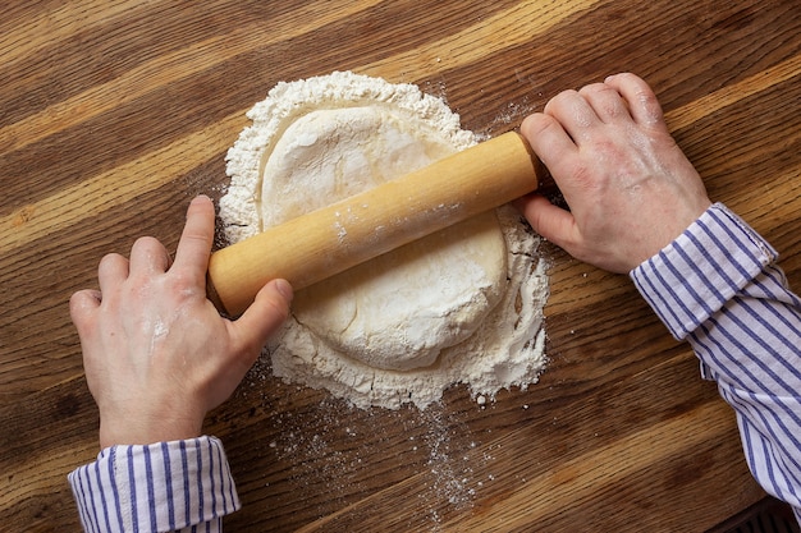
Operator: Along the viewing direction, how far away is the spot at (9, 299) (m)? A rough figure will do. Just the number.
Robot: 0.82
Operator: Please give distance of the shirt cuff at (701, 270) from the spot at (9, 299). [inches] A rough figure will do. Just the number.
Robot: 21
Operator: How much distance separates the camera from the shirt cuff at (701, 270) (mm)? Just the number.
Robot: 752
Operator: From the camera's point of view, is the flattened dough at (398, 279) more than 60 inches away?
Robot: No
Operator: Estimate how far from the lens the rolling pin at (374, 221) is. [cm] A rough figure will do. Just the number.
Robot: 77
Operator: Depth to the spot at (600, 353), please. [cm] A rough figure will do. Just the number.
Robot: 83
